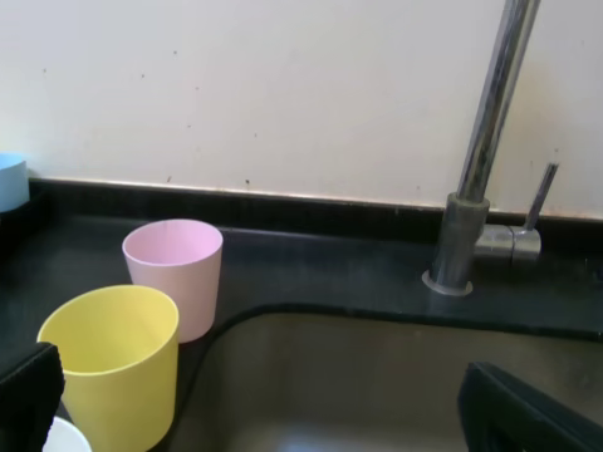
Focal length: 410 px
How far should you strafe to line up with the tap at column 483, row 151? Answer in meters. 0.180 to the right
Along the approach direction, how far must the gripper still advance to reach the tap at column 483, row 151? Answer in meters. Leave out the unit. 0.266
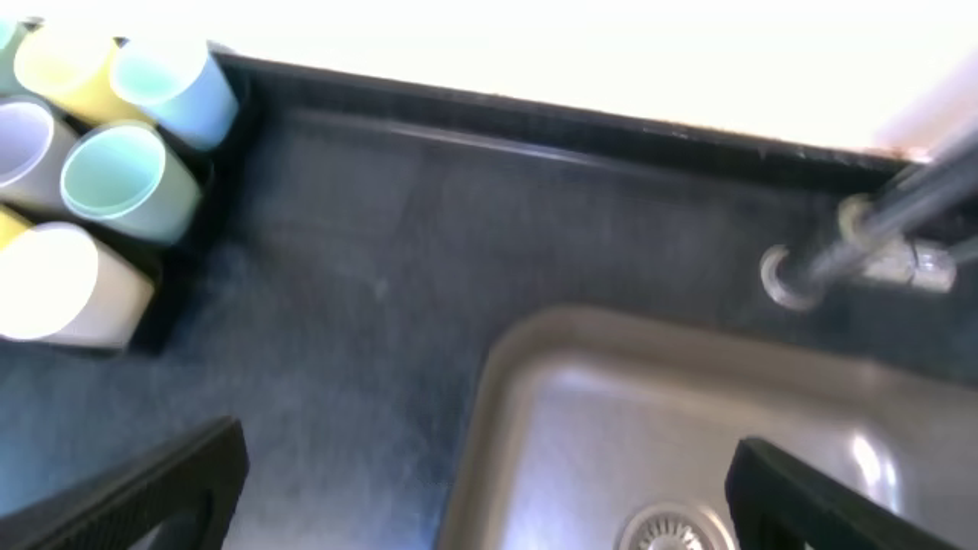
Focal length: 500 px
How far should you strafe to line up with the faucet at column 871, row 243? Answer in meters. 0.224 to the right
Along the approach direction, how far must the gripper still advance to reach the faucet at column 871, row 243? Answer in meters. Leave out the unit. 0.204
